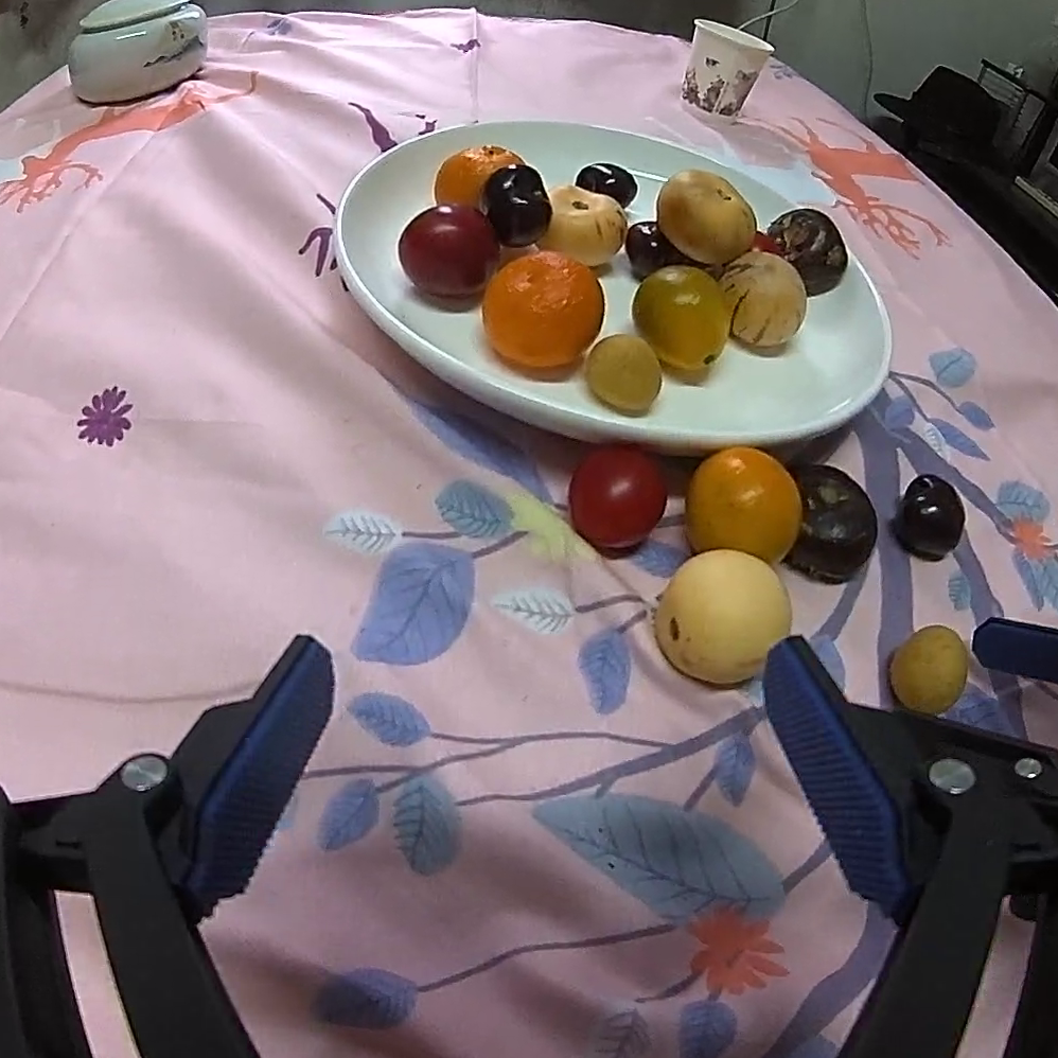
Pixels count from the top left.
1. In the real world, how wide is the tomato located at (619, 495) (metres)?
roughly 0.029 metres
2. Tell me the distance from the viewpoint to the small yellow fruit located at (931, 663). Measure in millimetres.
Looks like 171 millimetres.
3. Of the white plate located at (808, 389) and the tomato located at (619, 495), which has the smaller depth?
Should be the tomato.
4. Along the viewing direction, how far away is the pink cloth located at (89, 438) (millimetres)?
It's 197 millimetres away.
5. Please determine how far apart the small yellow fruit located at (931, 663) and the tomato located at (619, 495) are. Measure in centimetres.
Looks like 11.3 centimetres.
